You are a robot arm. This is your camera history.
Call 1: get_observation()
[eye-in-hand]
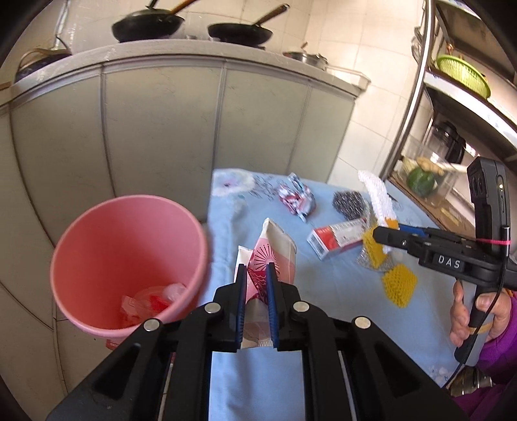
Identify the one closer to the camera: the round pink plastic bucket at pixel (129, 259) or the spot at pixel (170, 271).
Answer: the round pink plastic bucket at pixel (129, 259)
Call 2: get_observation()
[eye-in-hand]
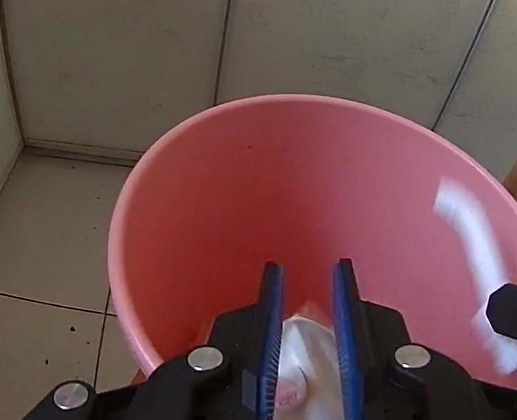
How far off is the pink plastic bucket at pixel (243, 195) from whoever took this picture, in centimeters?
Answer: 29.8 centimetres
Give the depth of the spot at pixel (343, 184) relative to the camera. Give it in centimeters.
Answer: 30.5 centimetres
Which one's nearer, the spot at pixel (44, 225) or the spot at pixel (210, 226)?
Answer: the spot at pixel (210, 226)
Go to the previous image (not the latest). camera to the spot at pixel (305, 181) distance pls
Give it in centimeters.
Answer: 41.8 centimetres
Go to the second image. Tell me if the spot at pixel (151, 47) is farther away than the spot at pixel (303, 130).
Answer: yes
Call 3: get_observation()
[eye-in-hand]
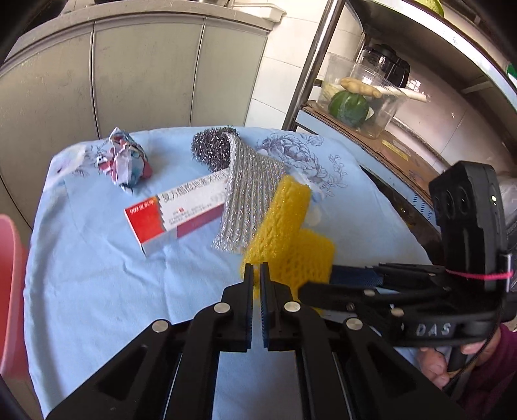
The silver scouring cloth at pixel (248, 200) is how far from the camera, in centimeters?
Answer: 18.5 centimetres
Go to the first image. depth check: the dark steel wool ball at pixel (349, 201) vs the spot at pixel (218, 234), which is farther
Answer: the dark steel wool ball at pixel (349, 201)
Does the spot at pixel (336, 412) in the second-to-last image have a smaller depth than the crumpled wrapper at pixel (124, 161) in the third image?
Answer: yes
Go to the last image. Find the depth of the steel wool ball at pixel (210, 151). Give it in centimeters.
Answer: 21.8 centimetres
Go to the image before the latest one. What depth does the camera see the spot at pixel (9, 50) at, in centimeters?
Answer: 63.1 centimetres
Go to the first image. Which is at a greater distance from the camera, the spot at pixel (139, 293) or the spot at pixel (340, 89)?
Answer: the spot at pixel (340, 89)
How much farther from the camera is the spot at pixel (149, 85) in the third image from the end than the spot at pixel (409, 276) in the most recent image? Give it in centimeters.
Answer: 30.5 centimetres
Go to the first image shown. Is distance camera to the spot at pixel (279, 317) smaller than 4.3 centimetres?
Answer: no
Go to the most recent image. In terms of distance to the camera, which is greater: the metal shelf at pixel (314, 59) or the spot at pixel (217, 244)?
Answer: the metal shelf at pixel (314, 59)
